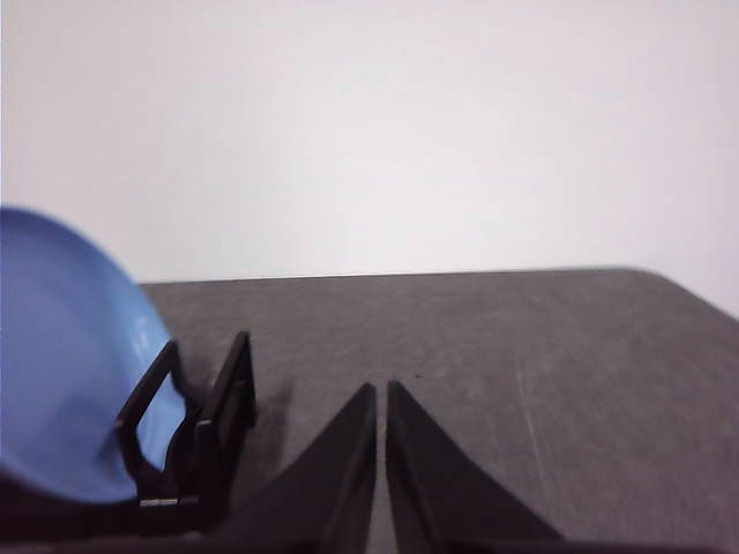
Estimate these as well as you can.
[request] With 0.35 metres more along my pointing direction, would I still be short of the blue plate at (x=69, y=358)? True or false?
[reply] False
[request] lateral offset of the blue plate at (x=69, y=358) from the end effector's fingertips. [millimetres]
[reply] Left 205 millimetres
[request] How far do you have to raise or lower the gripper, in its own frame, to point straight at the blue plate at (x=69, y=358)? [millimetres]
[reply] Down 105 millimetres
